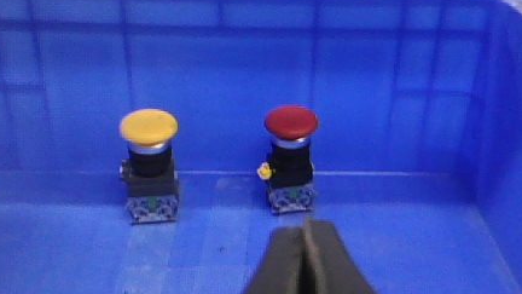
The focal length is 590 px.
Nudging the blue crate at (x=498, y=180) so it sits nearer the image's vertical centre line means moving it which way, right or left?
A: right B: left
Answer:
B: left
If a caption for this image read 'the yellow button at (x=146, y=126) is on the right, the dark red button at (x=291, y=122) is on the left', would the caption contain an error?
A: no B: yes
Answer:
B: yes
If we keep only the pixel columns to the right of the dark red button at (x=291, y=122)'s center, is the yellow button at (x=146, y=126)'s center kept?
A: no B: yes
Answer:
A: no
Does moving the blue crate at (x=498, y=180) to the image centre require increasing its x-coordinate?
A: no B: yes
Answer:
A: no
